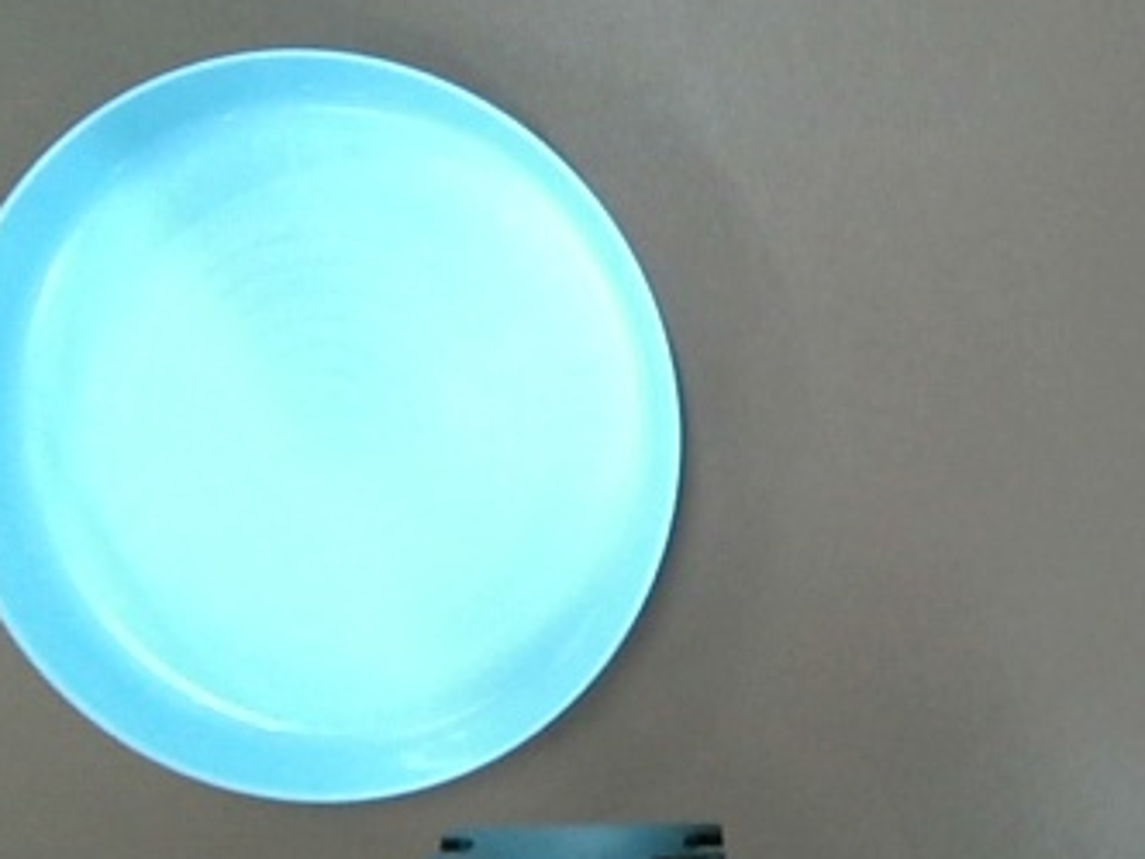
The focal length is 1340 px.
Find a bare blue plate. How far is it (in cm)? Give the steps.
Pixel: (315, 474)
Opposite edges: (42, 157), (578, 694)
Size in the image = √((578 - 42)² + (694 - 157)²) = 759 px
Actual size ≈ 18.9 cm
Distance = focal length · actual size / size in the image = 1340 · 18.9 / 759 = 33.4 cm
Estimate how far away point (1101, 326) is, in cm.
33.5
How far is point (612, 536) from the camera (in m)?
0.34
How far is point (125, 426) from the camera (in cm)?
35.0
